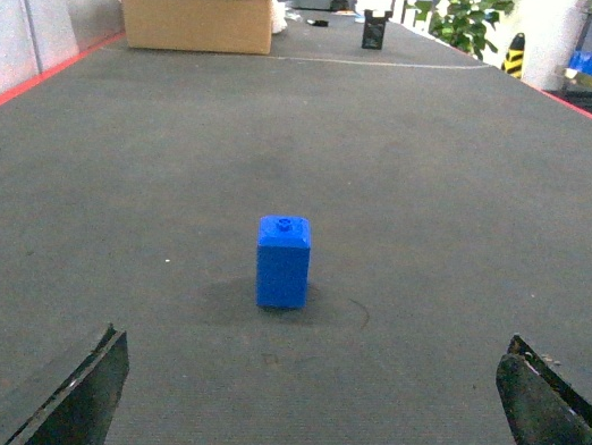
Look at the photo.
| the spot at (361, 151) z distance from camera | 0.782 m |
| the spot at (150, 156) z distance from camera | 0.705 m |
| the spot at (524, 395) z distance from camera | 0.094 m |
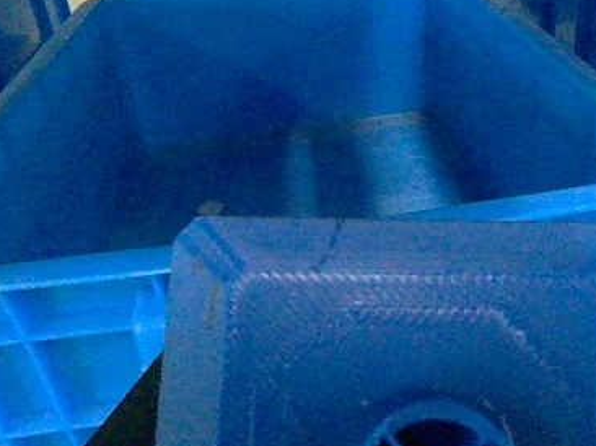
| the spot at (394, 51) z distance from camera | 0.616 m |
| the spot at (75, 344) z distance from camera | 0.246 m |
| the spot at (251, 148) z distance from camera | 0.636 m |
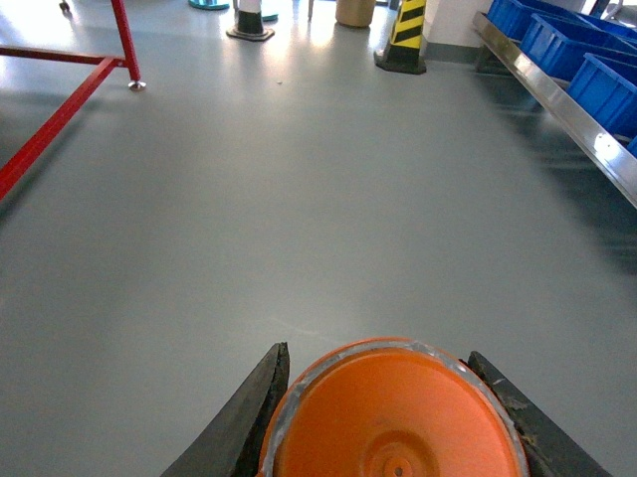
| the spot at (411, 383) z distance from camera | 0.070 m |
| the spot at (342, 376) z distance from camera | 0.070 m |
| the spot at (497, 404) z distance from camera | 0.070 m |
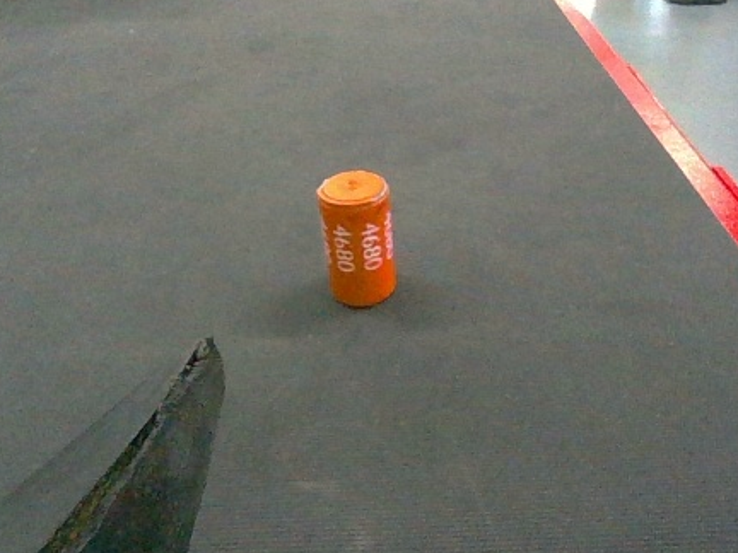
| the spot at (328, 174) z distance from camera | 0.607 m |
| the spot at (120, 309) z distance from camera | 0.463 m |
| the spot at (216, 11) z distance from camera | 1.098 m |
